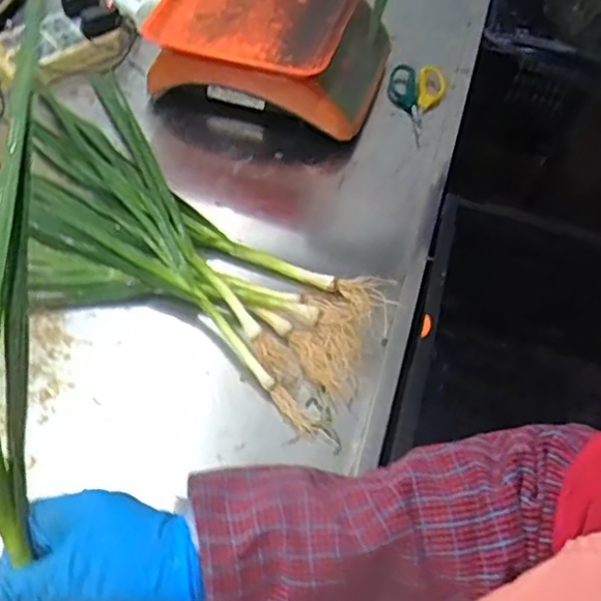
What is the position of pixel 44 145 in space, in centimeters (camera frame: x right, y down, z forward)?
(-33.8, -20.1, 87.6)

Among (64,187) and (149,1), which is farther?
(149,1)

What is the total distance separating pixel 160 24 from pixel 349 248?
0.40 meters

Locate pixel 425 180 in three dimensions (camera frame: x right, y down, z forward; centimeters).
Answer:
(15.7, -15.2, 93.1)

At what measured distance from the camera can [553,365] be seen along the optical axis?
0.97 meters

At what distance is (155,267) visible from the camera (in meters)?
0.74

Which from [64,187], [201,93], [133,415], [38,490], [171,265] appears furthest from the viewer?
[201,93]

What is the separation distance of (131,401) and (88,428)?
51 mm

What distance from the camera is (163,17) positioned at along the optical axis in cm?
85.3

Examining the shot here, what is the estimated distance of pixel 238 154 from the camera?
0.95 m

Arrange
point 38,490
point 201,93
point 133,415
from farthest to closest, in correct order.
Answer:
point 201,93
point 133,415
point 38,490

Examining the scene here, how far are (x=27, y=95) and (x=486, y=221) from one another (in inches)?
24.31

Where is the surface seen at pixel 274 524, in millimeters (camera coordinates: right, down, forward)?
(-15, 121, 360)

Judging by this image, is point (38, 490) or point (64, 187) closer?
point (38, 490)

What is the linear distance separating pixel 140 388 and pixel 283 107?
408 millimetres

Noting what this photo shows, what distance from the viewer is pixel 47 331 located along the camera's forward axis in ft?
2.34

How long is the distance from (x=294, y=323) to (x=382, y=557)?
0.39m

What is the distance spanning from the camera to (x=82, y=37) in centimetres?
97.6

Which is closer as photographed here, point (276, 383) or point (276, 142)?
point (276, 383)

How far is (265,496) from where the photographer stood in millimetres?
373

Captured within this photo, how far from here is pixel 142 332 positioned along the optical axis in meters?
0.73

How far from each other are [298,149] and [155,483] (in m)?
0.48

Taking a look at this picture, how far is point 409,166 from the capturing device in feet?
3.02
